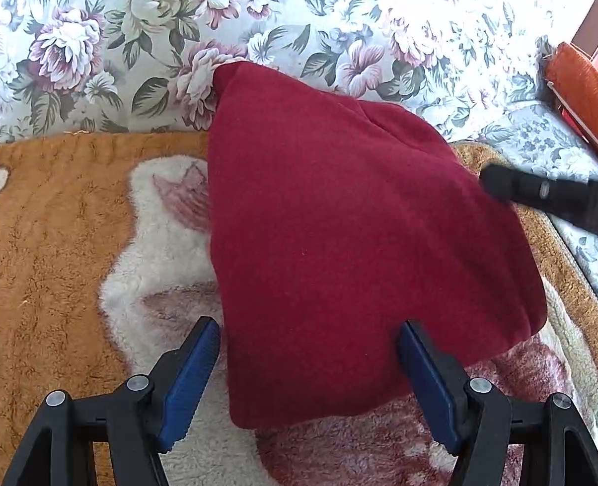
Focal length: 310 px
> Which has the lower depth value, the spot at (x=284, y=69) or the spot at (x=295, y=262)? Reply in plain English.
The spot at (x=295, y=262) is closer.
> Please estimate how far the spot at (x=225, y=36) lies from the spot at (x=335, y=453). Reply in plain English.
Approximately 323mm.
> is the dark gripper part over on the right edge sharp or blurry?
pretty blurry
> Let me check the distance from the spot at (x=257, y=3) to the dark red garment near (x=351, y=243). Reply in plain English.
About 254mm.
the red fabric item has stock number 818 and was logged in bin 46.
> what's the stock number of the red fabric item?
its stock number is 818.
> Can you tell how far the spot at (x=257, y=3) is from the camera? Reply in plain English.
Somewhere near 223mm.
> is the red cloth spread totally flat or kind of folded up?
kind of folded up
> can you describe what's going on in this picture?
a dark red piece of fabric, maybe a garment, is lying on a fuzzy brown and cream blanket with floral upholstery behind it. black gripper fingers with blue pads reach in from the bottom, and another dark gripper part pokes in from the right. there's also something orange in the top right corner.
